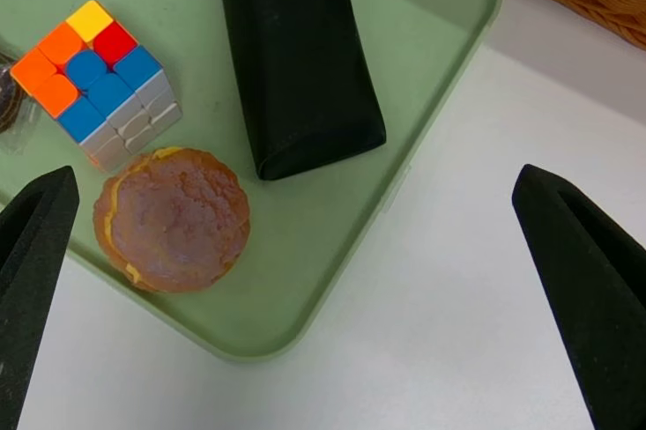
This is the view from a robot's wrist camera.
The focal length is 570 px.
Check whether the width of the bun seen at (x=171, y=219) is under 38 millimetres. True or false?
false
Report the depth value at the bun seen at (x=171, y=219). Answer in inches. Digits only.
10.1
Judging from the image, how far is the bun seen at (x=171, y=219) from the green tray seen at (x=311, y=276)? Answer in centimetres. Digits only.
8.9
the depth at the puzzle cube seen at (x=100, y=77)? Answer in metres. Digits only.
0.277
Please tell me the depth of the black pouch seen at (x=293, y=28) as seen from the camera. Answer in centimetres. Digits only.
29.4
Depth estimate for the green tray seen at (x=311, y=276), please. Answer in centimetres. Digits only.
30.5
